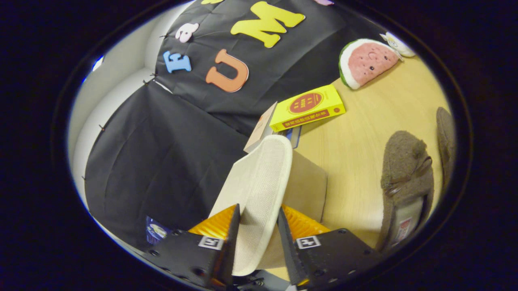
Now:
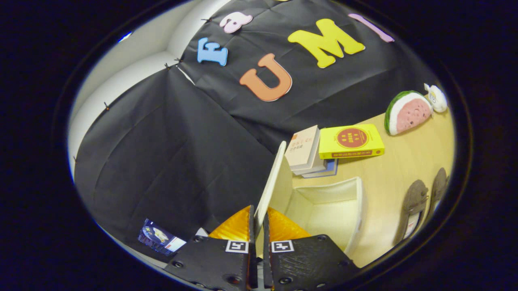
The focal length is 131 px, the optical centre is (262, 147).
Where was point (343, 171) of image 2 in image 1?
[303, 141]
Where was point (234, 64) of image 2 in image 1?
[197, 67]
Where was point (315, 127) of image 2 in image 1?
[276, 103]
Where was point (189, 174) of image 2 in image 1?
[180, 172]
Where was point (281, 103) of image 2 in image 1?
[246, 90]
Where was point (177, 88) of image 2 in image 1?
[158, 100]
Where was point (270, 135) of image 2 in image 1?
[247, 123]
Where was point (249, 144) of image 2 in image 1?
[229, 136]
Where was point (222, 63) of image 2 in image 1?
[188, 68]
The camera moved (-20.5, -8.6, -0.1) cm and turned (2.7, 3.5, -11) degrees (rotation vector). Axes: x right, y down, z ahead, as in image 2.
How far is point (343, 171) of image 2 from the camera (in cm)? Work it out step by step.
Same point in image 1: (303, 141)
Lens distortion: too large to triangulate
Depth ≈ 44.0 cm
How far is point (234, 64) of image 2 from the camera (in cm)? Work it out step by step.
Same point in image 1: (197, 67)
Lens distortion: too large to triangulate
Depth ≈ 73.5 cm
